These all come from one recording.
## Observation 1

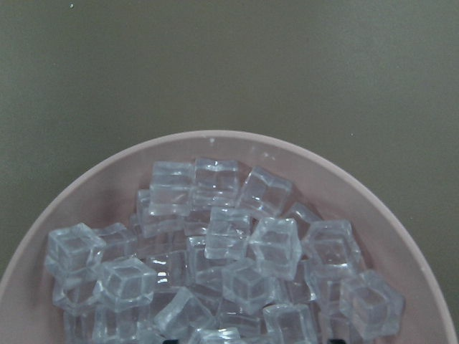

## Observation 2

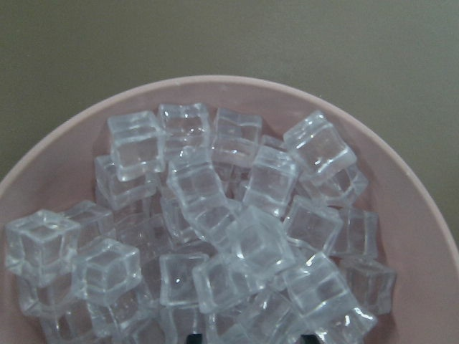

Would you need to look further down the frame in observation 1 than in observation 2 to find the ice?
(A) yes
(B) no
A
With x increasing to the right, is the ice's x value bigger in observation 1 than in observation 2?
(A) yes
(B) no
A
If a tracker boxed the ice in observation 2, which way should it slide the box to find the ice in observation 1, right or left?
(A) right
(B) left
A
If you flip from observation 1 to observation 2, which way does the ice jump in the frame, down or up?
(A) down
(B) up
B
